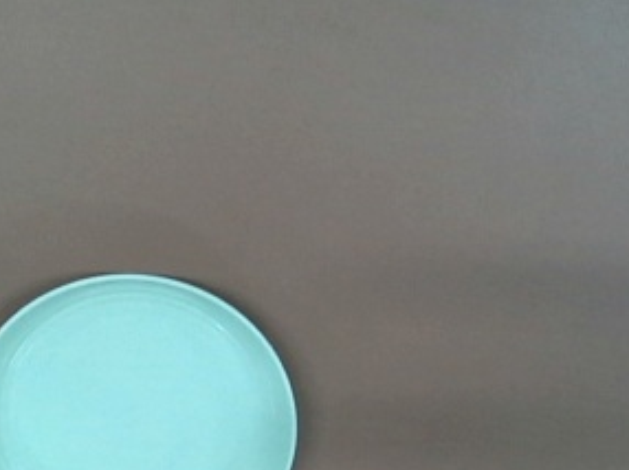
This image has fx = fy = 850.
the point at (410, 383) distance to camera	53.6cm
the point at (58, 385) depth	50.2cm
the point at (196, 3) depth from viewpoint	47.9cm
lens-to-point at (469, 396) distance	54.4cm
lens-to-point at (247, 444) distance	52.0cm
